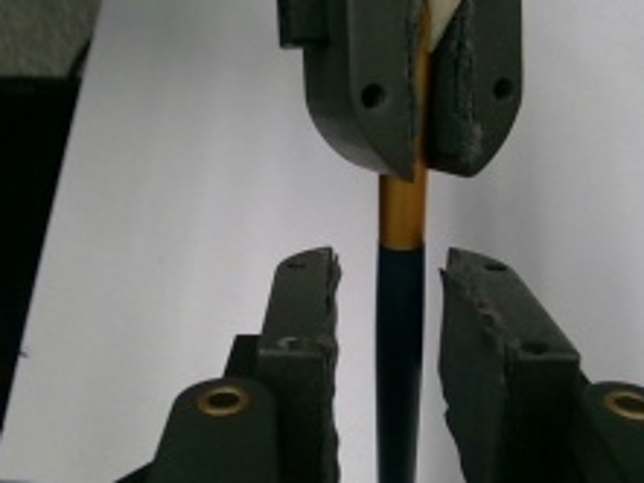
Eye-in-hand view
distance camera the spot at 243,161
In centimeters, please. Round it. 26 cm
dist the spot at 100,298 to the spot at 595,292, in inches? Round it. 7 in
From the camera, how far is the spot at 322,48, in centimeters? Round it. 7 cm
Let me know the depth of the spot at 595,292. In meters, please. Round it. 0.24 m
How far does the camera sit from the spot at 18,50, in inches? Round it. 40 in
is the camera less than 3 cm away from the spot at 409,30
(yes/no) no
